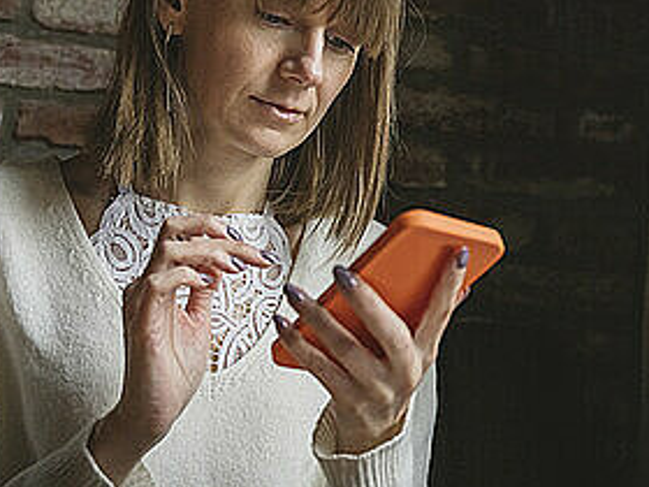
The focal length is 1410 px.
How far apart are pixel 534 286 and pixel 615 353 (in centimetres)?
17

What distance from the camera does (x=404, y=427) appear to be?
128 centimetres

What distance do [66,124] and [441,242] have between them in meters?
1.20

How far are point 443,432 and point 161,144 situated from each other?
61 centimetres

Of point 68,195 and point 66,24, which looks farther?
point 66,24

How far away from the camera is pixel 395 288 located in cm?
103

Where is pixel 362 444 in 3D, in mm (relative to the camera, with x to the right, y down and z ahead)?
(34, 176, 1241)

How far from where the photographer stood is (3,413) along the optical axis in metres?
1.39

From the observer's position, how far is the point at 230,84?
1.38 meters

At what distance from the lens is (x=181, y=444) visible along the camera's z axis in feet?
4.59

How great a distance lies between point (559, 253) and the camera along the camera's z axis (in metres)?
2.21

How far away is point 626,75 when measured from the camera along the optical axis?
2239mm

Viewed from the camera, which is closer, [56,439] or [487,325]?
[56,439]

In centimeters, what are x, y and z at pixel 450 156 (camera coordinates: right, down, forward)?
(20, -13, 218)

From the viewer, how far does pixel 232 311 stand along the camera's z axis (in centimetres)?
148

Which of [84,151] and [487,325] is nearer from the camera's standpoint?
[84,151]

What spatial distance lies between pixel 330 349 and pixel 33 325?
42 centimetres

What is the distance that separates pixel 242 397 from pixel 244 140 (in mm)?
258

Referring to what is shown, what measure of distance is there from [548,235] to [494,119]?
0.20m

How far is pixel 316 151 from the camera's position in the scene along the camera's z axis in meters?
1.54

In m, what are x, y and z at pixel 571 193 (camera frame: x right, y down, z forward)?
(0.39, -0.08, 2.22)
